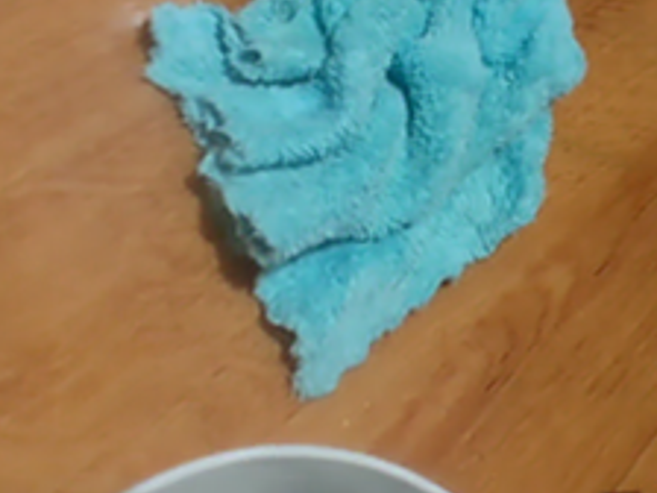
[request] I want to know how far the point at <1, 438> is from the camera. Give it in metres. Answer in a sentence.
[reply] Along the camera's viewing axis, the point at <1, 438> is 0.36 metres out.
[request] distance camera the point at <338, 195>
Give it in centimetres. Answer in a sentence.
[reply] From the lens, the point at <338, 195> is about 40 centimetres away.
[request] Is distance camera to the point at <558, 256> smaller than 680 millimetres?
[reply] yes
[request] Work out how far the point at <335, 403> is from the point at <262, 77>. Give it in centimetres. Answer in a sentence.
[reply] From the point at <335, 403> to the point at <262, 77> it is 10 centimetres.
